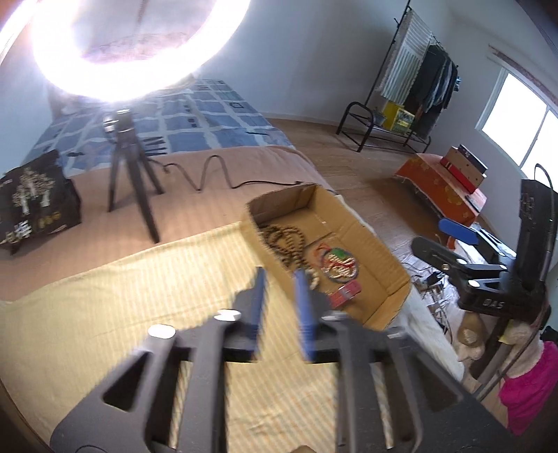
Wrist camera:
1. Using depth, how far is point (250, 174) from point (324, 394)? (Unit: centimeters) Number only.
44.3
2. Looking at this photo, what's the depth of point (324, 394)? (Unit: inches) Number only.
8.0
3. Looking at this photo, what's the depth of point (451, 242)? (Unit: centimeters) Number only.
111.7
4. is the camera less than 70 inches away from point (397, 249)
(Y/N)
Y
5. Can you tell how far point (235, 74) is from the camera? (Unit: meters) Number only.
1.286
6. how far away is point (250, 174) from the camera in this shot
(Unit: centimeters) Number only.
47.6
